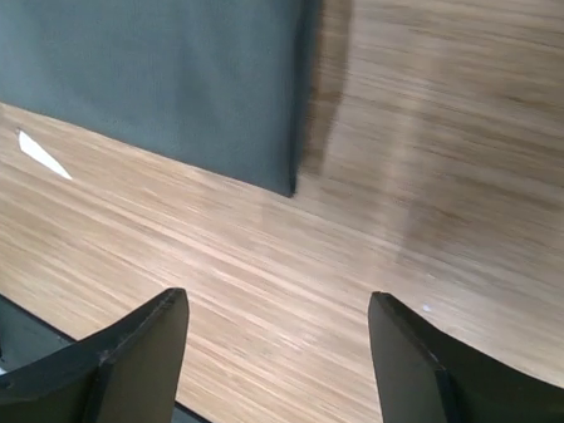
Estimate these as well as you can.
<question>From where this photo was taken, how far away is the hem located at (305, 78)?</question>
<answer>The camera sees the hem located at (305, 78) at a depth of 145 mm.</answer>
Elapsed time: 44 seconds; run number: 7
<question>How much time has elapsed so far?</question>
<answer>44 seconds have elapsed.</answer>
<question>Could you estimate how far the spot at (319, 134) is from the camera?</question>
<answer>Relative to the camera, the spot at (319, 134) sits at a depth of 152 mm.</answer>
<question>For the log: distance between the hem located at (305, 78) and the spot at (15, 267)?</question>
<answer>A straight line from the hem located at (305, 78) to the spot at (15, 267) would be 265 mm long.</answer>
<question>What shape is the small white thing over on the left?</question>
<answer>It is a thin, narrow sliver that tapers at one end.</answer>
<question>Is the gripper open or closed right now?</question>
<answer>The gripper is open, with a wide gap between its two fingers.</answer>
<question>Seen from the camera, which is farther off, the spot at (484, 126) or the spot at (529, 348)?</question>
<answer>Out of the spot at (484, 126) and the spot at (529, 348), the one further from the camera is the spot at (529, 348).</answer>
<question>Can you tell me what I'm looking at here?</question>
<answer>A dark grey-blue piece of what looks like cloth lies on a light wood-grain surface, with a small white sliver to the left and two black gripper fingers at the bottom.</answer>
